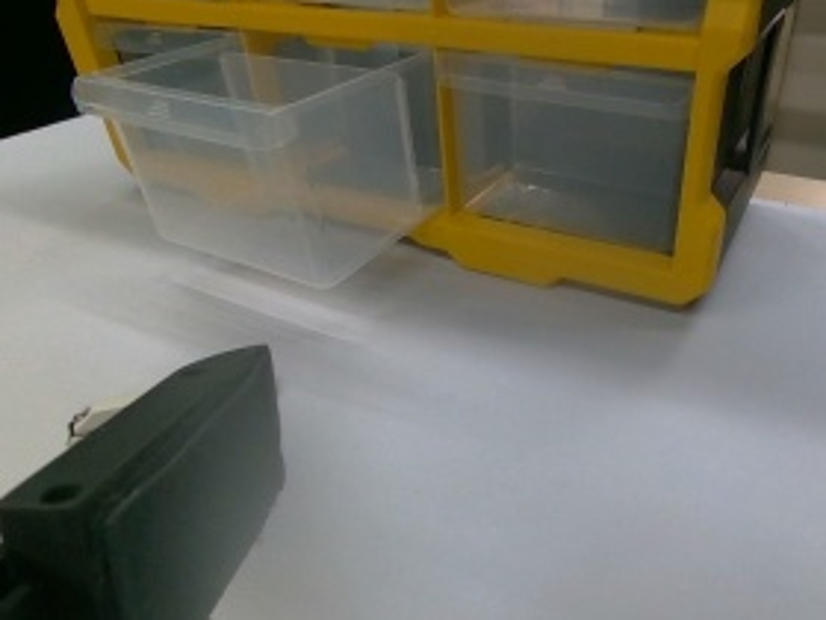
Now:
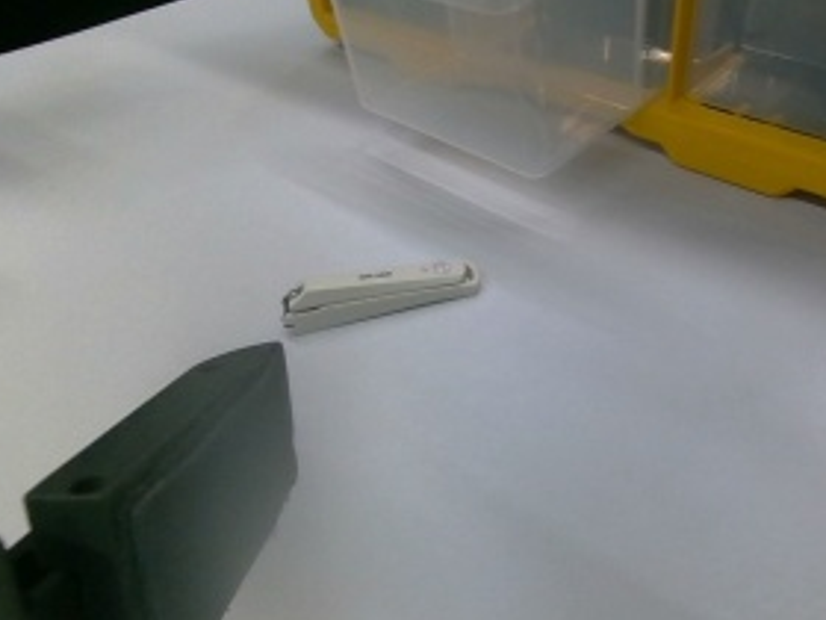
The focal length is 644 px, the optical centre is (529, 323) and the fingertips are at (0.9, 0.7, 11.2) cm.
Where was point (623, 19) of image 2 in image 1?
[393, 148]
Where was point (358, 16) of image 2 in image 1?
[162, 157]
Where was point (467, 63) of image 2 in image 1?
[267, 193]
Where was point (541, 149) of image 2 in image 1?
[328, 261]
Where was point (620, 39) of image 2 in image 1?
[393, 165]
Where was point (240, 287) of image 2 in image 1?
[23, 418]
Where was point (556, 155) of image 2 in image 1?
[345, 266]
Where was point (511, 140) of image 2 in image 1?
[301, 256]
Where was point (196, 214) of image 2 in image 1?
out of view
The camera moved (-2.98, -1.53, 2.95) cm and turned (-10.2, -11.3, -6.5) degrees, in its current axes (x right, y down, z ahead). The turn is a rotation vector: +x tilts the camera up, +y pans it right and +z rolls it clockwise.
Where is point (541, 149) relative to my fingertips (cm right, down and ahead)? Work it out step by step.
In image 1: (328, 261)
Lens distortion: small
Without the rotation = (328, 261) rotated by (10.2, 11.3, 6.5) degrees = (471, 131)
Shift in x = 471 - 541 = -70 px
Pixels from centre = 471 - 529 = -58 px
Depth = (focal length × move right - pixels from centre × move ahead) / shift = (644 × (-2.98) - (-58) × 2.95) / (-70) = (-1919.12 - (-171.1)) / (-70) = -1748.02 / (-70) = 25.0 cm
Right of the camera = (x - centre x) × depth / focal length = (541 - 529) × 25.0 / 644 = 0.5 cm
Down from the camera = (y - centre y) × depth / focal length = (149 - 323) × 25.0 / 644 = -6.8 cm
From the fingertips = (right, down, depth) - fingertips = (0.5, -6.8, 25.0) - (0.9, 0.7, 11.2) = (-0.4, -7.5, 13.8) cm
Between the fingers? no
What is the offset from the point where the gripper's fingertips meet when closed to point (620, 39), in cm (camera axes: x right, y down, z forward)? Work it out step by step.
In image 1: (393, 165)
Lens distortion: small
Without the rotation = (393, 165) rotated by (10.2, 11.3, 6.5) degrees = (544, 33)
Shift in x = 544 - 620 = -76 px
Pixels from centre = 544 - 529 = 15 px
Depth = (focal length × move right - pixels from centre × move ahead) / shift = (644 × (-2.98) - 15 × 2.95) / (-76) = (-1919.12 - 44.25) / (-76) = -1963.37 / (-76) = 25.8 cm
Right of the camera = (x - centre x) × depth / focal length = (620 - 529) × 25.8 / 644 = 3.6 cm
Down from the camera = (y - centre y) × depth / focal length = (39 - 323) × 25.8 / 644 = -11.4 cm
From the fingertips = (right, down, depth) - fingertips = (3.6, -11.4, 25.8) - (0.9, 0.7, 11.2) = (2.7, -12.1, 14.6) cm
Between the fingers? no
